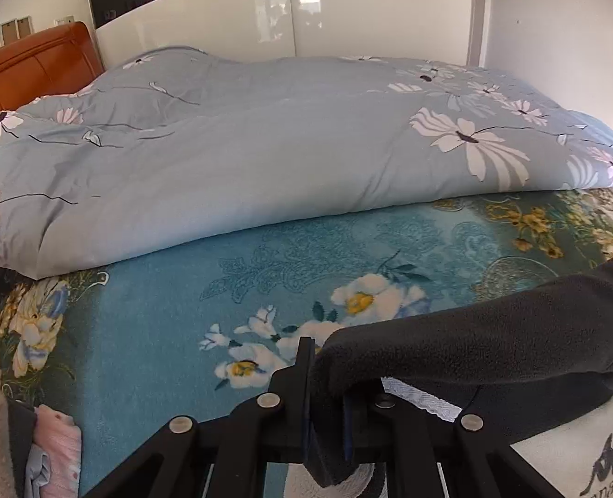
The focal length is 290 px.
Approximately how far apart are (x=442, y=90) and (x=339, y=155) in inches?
21.95

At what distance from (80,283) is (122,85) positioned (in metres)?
0.603

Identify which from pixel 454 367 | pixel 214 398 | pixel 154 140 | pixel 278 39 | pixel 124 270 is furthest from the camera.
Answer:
pixel 278 39

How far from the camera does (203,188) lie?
368mm

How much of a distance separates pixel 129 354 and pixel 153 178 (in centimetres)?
27.3

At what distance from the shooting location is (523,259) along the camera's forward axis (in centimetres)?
29.3

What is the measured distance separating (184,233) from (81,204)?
0.244m

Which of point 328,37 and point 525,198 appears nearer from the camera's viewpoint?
point 525,198

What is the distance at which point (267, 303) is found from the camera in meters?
0.302

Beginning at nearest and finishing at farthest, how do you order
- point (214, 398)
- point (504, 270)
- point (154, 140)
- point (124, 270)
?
point (214, 398) < point (504, 270) < point (124, 270) < point (154, 140)

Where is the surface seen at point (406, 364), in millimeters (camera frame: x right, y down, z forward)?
(29, 34, 76)

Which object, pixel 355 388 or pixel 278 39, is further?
pixel 278 39

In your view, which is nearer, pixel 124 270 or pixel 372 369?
pixel 372 369

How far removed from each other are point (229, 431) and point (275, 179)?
33.1 centimetres

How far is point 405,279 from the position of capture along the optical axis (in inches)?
11.77

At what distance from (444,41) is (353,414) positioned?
1853 millimetres

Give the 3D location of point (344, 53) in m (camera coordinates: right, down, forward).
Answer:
(0.189, -1.059, 1.263)

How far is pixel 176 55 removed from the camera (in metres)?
0.862

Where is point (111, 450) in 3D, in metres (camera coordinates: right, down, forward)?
(-0.210, 0.203, 0.188)

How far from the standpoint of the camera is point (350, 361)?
81 mm

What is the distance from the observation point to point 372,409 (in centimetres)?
7.0

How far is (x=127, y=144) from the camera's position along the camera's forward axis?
0.507 m

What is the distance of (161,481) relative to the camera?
4.2 cm
